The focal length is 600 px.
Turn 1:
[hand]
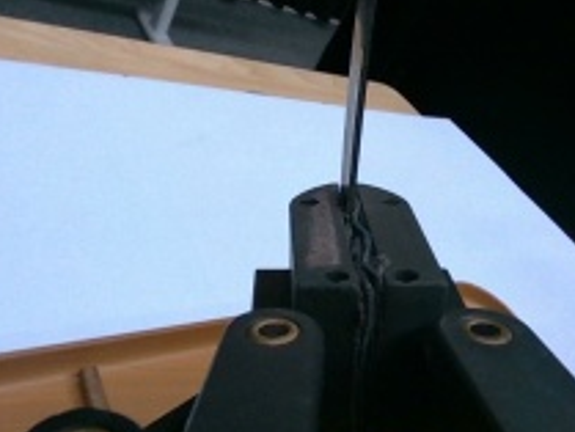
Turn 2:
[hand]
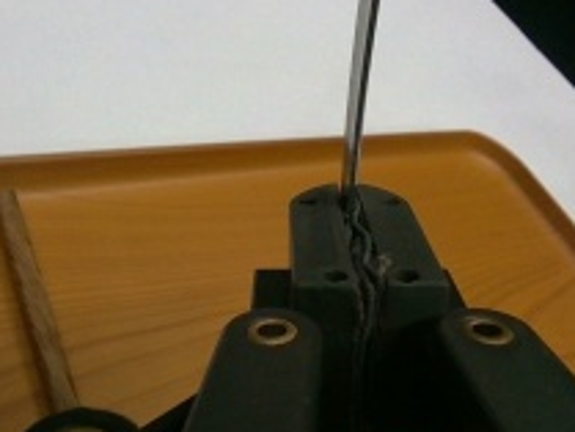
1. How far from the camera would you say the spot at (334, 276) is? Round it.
About 0.09 meters from the camera.
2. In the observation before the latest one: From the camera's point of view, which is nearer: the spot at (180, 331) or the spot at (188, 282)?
The closer one is the spot at (180, 331).
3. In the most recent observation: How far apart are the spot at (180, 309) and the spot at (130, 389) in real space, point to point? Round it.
Approximately 0.03 meters.
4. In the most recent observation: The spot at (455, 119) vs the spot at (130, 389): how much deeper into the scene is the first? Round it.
About 0.22 meters.
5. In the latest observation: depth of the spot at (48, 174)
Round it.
Depth: 0.20 meters.
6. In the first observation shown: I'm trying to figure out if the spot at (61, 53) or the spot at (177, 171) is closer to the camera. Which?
The spot at (177, 171), by the look of it.
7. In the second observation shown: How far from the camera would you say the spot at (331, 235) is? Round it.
I'd say 0.10 meters.
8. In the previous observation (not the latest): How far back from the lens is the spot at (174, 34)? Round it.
1.89 meters or so.
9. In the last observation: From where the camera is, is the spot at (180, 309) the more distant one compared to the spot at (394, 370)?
yes
